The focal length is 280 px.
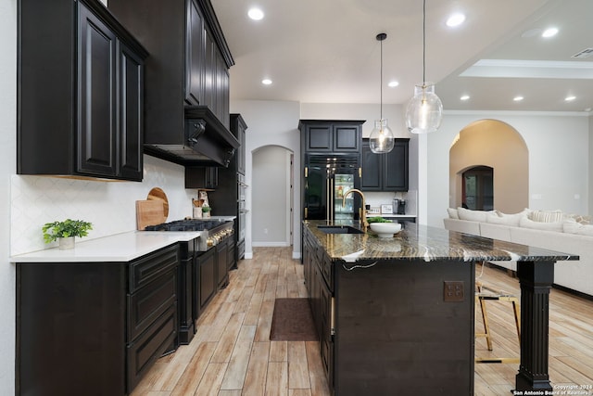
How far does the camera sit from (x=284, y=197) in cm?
714

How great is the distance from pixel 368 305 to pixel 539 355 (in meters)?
1.03

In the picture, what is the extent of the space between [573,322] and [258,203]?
587cm

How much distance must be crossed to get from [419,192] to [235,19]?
4.42 metres

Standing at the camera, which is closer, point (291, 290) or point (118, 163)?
point (118, 163)

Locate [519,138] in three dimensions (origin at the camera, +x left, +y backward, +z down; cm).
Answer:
(-563, -707, -150)

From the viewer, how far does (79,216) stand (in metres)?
1.92

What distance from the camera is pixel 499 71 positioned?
15.6 feet

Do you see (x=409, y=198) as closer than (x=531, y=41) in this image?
No

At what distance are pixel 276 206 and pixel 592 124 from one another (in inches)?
313

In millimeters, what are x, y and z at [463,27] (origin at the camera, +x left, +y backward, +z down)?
(-1876, -3139, -1912)

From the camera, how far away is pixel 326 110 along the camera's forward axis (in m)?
5.86

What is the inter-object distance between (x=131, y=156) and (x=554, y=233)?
15.6ft

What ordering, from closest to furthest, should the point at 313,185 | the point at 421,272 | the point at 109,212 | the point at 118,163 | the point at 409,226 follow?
the point at 421,272 → the point at 118,163 → the point at 109,212 → the point at 409,226 → the point at 313,185

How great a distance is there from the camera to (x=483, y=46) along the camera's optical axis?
11.7 feet

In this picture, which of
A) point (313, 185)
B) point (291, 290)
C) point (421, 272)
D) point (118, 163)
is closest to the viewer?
point (421, 272)

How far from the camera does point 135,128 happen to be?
2.08 meters

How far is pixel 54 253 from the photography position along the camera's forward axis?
155 cm

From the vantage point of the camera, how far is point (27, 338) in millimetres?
1494

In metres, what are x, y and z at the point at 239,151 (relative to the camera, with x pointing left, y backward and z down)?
(1.00, -4.91, -0.81)

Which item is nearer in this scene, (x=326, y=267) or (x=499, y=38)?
(x=326, y=267)

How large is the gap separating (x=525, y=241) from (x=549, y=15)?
2834 mm

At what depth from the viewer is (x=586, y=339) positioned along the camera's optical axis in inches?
93.0
